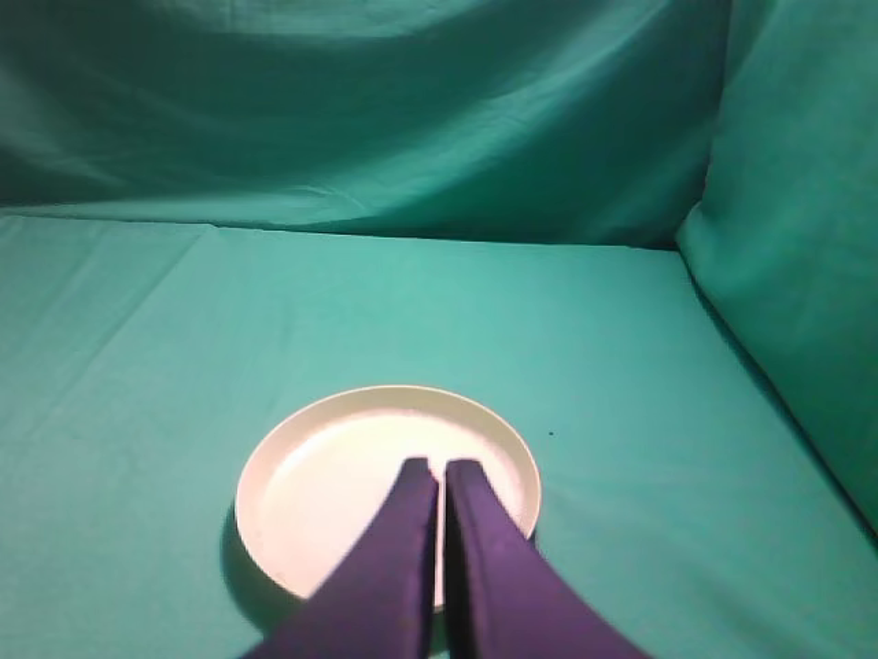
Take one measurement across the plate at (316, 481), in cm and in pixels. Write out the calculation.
Actual span ≈ 18.4 cm
Edges: (237, 519), (522, 440)
Apparent span = √((522 - 237)² + (519 - 440)²) = 296 px
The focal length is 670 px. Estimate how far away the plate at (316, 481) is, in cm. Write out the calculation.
Distance = focal length × actual span / apparent span = 670 × 18.4 / 296 = 41.6 cm
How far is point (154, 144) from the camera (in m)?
0.774
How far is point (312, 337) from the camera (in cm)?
58.6
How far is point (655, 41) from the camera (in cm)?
64.6
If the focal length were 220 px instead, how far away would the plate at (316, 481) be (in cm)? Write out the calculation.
Distance = focal length × actual span / apparent span = 220 × 18.4 / 296 = 13.7 cm
